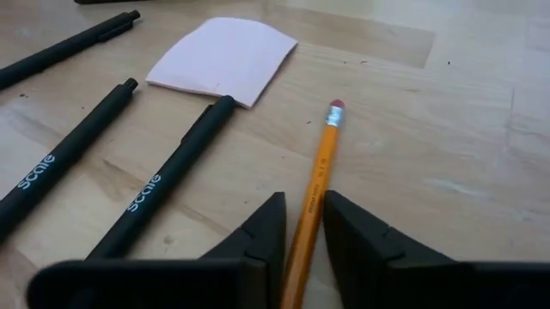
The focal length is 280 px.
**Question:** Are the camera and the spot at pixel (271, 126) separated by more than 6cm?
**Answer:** yes

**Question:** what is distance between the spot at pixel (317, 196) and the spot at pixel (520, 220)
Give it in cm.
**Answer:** approx 6.1cm

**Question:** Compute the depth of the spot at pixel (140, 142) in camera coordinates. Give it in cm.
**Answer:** I'd estimate 12.0cm.

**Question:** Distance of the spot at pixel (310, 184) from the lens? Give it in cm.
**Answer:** Somewhere near 9.8cm.

